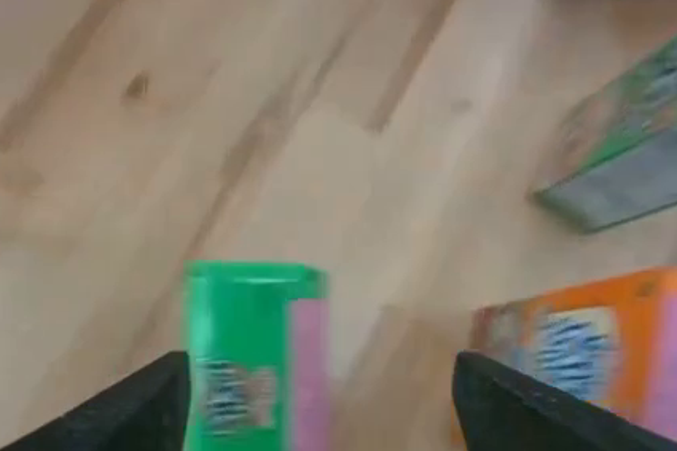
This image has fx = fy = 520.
Starting at the middle of the photo, does the path to the green cereal box located at (671, 136) head towards or away from the left border?
away from
Swinging the camera to the right, is the green cereal box located at (671, 136) lost from view later or earlier than the middle of the current shot?
later
